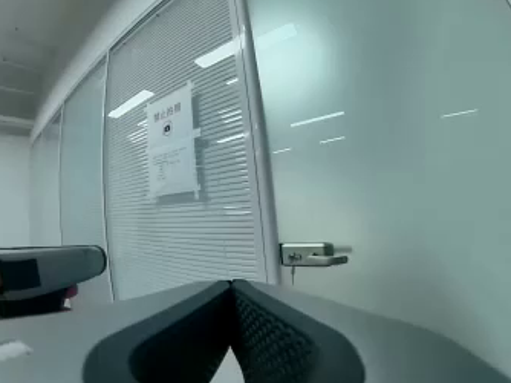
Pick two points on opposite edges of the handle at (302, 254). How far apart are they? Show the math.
Real span ≈ 16.5 cm
Endpoints: (280, 254), (334, 254)
Span in the image = 334 - 280 = 54 px
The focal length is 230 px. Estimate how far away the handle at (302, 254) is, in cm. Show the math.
Distance from the camera = focal length · real span / span in the image = 230 · 16.5 / 54 = 70.3 cm
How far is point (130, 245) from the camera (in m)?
1.183
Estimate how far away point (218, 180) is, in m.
0.844
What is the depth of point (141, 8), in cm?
129.7
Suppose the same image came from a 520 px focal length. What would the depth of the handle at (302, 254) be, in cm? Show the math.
Distance from the camera = focal length · real span / span in the image = 520 · 16.5 / 54 = 158.9 cm
